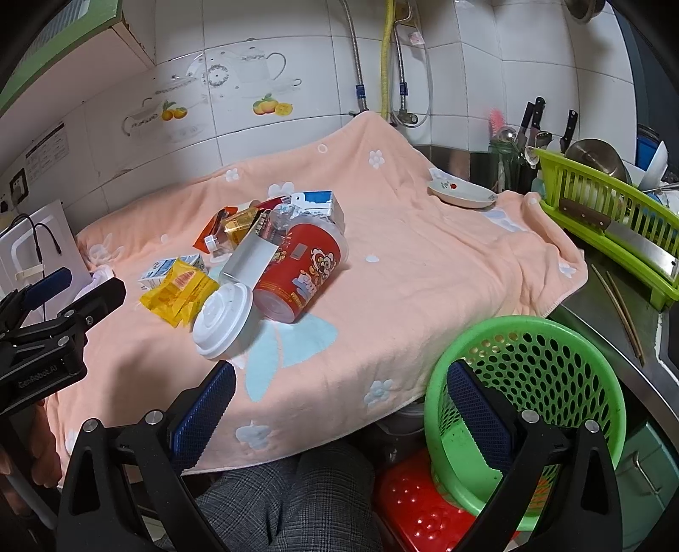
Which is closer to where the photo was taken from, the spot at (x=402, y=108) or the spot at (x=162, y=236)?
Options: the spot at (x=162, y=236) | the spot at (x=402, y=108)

the spot at (x=162, y=236)

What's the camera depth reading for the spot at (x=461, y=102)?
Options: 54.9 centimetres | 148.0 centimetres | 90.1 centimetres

54.9 centimetres

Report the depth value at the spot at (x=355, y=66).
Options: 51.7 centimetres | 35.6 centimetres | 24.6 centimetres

51.7 centimetres

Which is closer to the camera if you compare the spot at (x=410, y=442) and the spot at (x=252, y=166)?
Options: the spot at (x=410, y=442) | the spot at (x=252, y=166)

the spot at (x=410, y=442)

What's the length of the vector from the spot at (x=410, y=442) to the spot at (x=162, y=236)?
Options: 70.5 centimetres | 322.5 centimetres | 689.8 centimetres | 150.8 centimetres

70.5 centimetres

